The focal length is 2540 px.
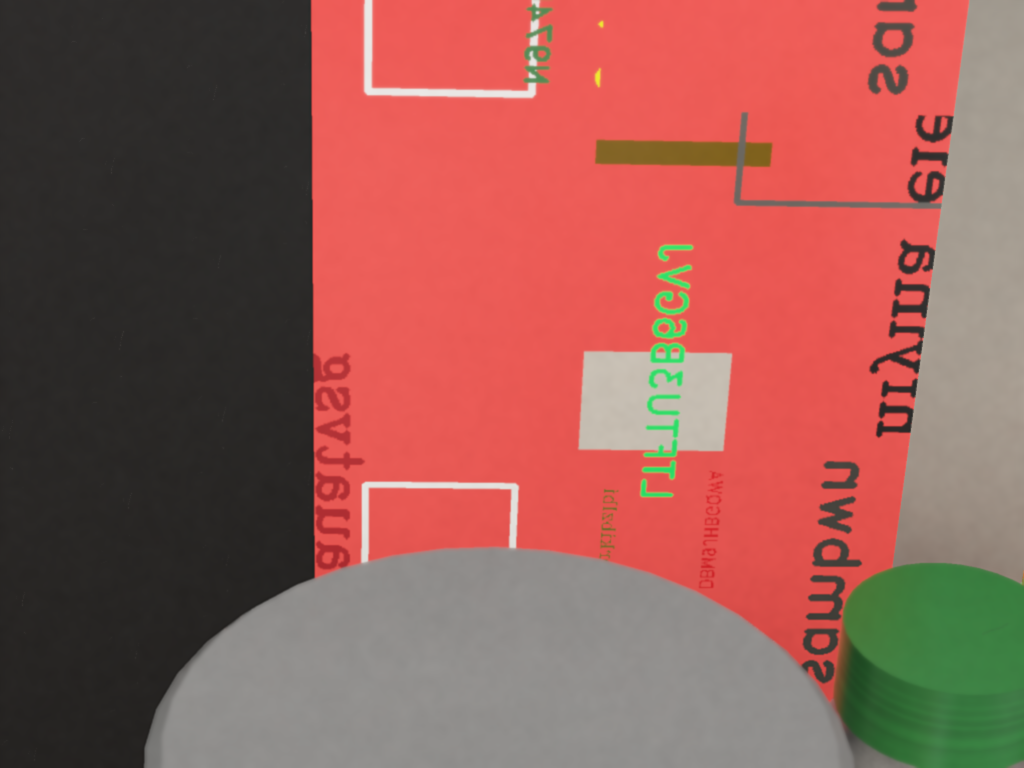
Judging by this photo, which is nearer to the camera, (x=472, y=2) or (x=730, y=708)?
(x=730, y=708)

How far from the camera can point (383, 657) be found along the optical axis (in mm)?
302

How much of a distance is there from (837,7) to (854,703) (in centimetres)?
10.8

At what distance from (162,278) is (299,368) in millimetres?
146

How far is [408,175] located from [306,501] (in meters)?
0.784

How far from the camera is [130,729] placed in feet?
3.483

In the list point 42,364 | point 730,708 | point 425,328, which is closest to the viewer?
point 730,708

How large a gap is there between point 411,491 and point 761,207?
0.077 m

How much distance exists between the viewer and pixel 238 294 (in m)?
1.055

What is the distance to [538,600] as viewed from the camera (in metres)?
0.314

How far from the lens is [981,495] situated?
0.581 meters

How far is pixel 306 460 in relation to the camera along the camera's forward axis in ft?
3.800

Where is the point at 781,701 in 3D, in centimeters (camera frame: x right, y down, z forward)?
(3.2, 3.7, 29.8)

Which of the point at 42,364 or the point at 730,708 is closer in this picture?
the point at 730,708

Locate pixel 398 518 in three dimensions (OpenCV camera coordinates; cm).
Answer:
(-1.9, 2.3, 42.7)

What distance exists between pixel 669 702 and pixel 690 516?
13.3cm

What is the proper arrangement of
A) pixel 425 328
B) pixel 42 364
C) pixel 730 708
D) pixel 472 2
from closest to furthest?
pixel 730 708 < pixel 472 2 < pixel 425 328 < pixel 42 364

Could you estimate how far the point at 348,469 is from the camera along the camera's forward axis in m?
0.422

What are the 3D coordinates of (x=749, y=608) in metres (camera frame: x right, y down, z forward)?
(0.041, 0.039, 0.439)

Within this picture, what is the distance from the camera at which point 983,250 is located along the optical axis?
0.686 metres

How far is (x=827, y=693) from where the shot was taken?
1.473 feet

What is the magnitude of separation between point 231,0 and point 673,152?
620 mm
